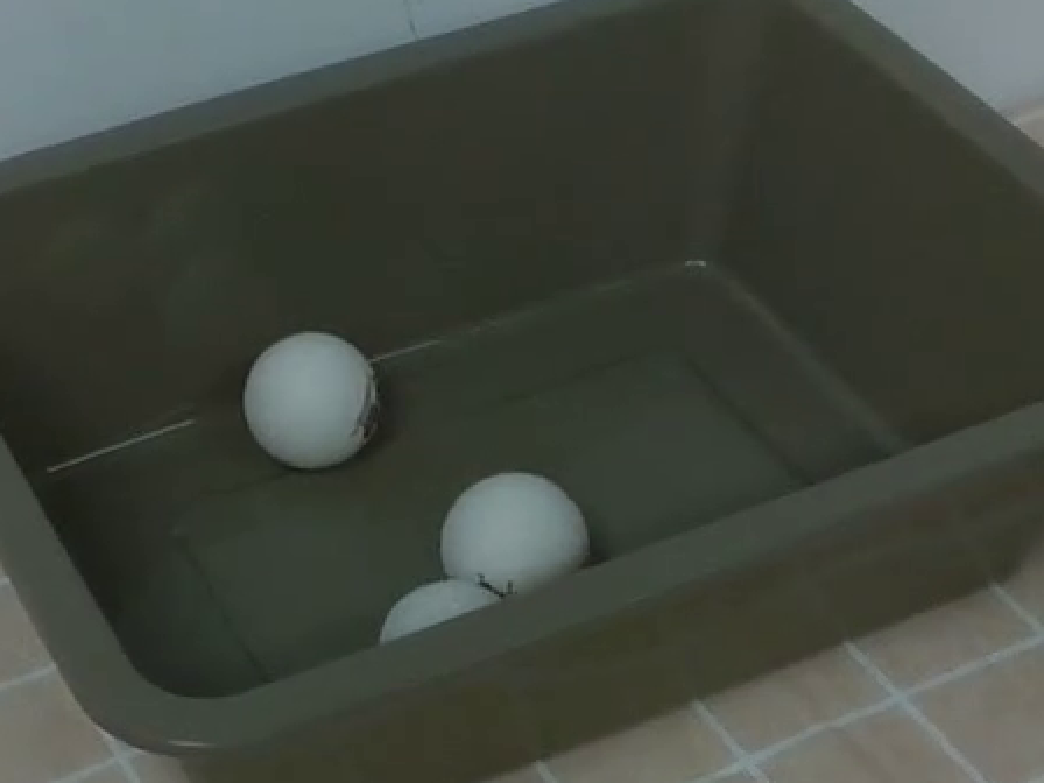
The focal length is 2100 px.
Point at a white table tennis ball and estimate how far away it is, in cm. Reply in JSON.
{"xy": [311, 388], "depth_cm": 60.3}
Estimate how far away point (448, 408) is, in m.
0.65
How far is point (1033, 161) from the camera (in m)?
0.57
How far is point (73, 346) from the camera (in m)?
0.61
